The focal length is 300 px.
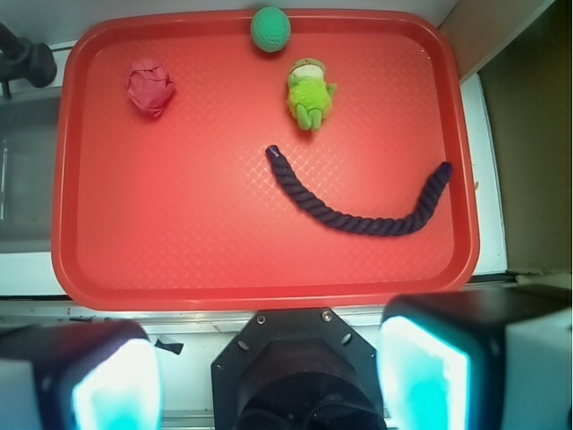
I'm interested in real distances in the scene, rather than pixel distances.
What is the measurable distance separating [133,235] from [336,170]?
8.31 inches

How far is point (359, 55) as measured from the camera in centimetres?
31.0

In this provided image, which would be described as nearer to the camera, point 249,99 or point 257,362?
point 257,362

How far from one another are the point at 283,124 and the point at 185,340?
23.4 cm

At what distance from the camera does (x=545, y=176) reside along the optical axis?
252mm

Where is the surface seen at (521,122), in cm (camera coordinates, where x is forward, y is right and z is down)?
(27.2, 24.9, -9.7)

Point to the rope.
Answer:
(359, 225)

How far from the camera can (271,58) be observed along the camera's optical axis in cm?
30.6

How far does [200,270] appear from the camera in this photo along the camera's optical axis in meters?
0.286

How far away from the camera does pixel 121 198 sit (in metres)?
0.289

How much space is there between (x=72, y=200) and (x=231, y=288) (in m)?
0.179

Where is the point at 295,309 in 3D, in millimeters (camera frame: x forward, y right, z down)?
(271, 22, 83)

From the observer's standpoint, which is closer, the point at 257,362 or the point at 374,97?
the point at 257,362

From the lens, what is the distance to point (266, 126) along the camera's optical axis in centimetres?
30.0

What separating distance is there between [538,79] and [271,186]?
0.271 m

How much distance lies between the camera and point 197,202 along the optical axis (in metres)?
0.291

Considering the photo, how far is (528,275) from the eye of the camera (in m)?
0.286
